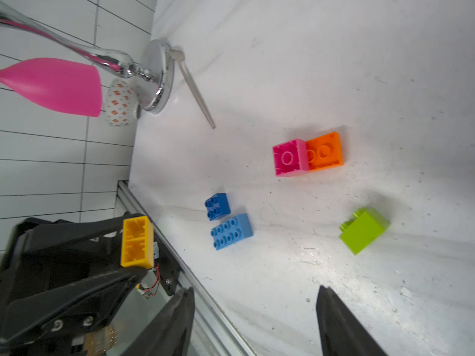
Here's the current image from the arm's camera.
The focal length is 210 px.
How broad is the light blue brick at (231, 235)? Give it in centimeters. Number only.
3.1
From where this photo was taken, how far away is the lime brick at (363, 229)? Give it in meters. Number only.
0.166
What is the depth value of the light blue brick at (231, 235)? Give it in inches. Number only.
11.1
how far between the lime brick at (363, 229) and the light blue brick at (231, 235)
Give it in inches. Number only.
6.7
